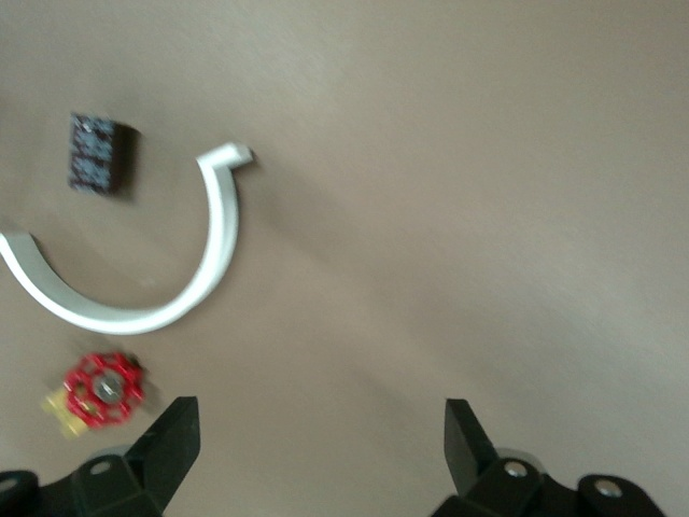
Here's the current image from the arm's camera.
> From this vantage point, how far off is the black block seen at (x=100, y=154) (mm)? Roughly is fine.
It's about 254 mm away.
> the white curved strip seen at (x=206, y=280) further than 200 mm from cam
yes
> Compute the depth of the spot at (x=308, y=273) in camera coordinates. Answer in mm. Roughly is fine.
The spot at (x=308, y=273) sits about 283 mm away.
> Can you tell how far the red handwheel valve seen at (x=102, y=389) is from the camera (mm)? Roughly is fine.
It's about 280 mm away.
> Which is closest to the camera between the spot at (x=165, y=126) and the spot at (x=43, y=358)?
the spot at (x=165, y=126)
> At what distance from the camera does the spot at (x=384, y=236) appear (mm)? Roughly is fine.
It's 273 mm away.
